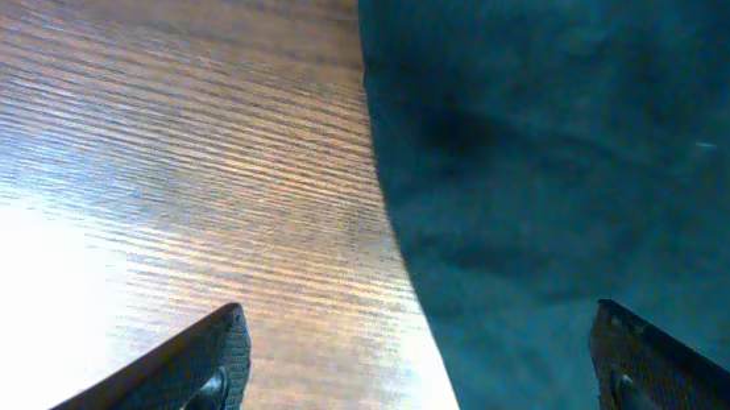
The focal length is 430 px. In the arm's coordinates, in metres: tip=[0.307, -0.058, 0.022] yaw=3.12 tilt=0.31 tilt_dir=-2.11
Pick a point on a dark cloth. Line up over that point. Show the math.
Dark cloth: at (604, 71)
Going straight down, the gripper lands at: (402, 265)
Error right in the picture ≈ 0.060 m
Error up in the picture ≈ 0.058 m
Picture right, in the arm's axes = (cos(yaw), sin(yaw)) = (cos(3.12), sin(3.12)) = (-1.000, 0.022)
Picture up, in the arm's axes = (-sin(yaw), cos(yaw)) = (-0.022, -1.000)
Move = error right × picture right + error up × picture up = 0.060 × (-1.000, 0.022) + 0.058 × (-0.022, -1.000) = (-0.061, -0.057) m
Goal = tip + move = (0.307, -0.058) + (-0.061, -0.057) = (0.246, -0.115) m
Length of the move = √((-0.061)² + (-0.057)²) = 0.083 m
Lined up to begin with (within 0.02 m)? 0.083 ≥ 0.02, so no
